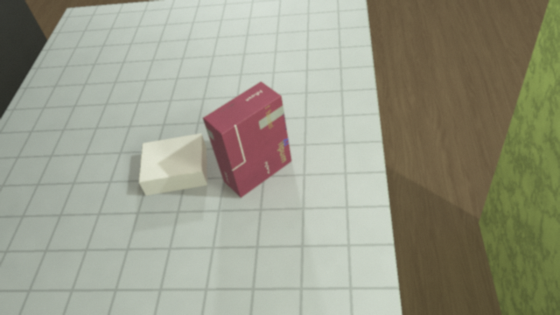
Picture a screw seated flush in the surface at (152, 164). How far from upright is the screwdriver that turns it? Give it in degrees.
0

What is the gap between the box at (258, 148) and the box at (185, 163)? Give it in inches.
0.8

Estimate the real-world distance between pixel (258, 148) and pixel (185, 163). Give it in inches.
4.2

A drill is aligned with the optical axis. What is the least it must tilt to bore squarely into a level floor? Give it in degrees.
42

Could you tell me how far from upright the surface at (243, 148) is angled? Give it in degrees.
0

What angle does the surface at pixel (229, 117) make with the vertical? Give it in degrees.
90

